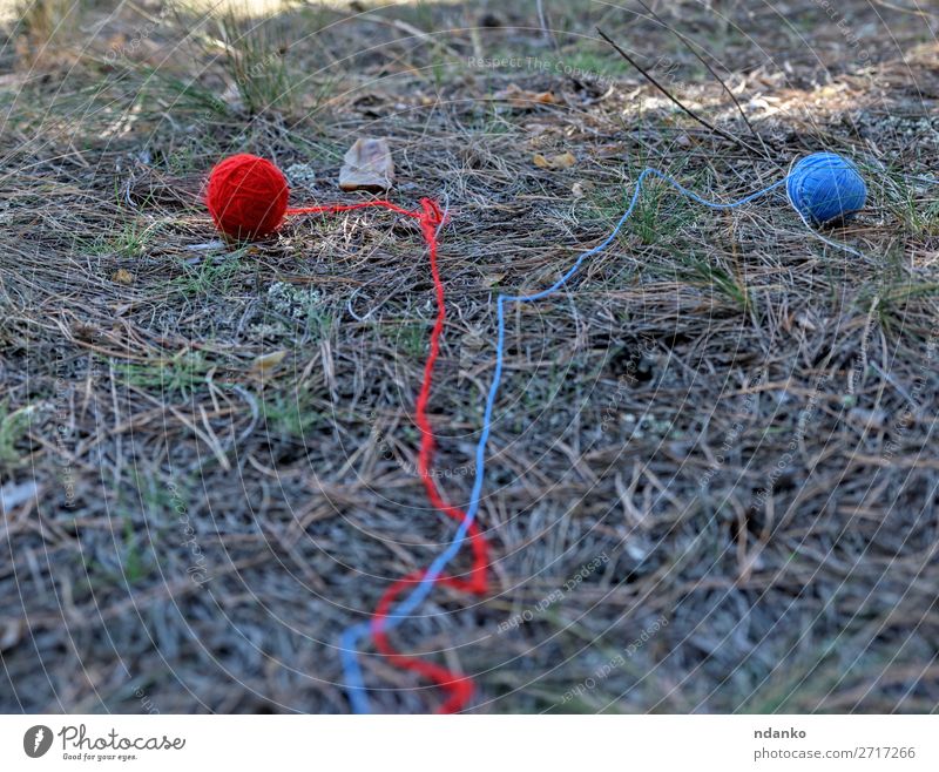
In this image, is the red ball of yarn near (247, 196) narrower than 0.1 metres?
Yes.
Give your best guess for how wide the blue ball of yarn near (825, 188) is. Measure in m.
0.07 metres.
